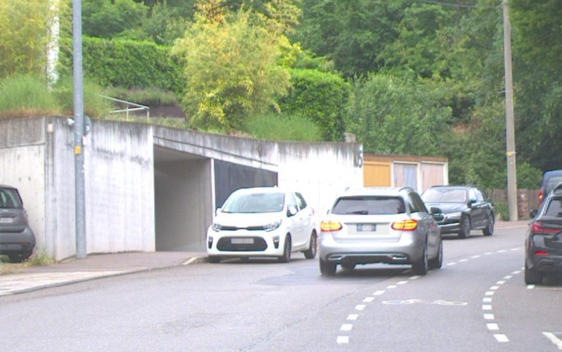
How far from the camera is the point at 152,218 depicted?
48.9 m

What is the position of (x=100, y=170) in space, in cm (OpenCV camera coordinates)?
(-355, -11, 4425)

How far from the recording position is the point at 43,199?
44.1m

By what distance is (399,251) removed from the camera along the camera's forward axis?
1423 inches

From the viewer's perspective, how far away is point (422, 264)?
36965 millimetres

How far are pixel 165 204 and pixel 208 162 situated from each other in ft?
19.1

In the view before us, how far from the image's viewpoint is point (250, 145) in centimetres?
5666

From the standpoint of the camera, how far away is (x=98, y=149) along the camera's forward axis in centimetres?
4425

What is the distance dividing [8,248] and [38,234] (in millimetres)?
3243

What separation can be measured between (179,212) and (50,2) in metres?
9.71

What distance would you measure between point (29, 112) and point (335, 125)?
74.3ft

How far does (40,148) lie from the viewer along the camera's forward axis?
4440cm

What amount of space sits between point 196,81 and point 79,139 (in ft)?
83.1

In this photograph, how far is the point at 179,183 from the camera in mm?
56269

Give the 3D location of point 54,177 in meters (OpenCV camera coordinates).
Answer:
(-4.45, 0.03, 44.17)

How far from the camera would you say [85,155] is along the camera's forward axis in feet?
145

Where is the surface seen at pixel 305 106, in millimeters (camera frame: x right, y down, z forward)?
(751, -2092, 67982)

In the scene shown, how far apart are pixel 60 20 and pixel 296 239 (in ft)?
26.3
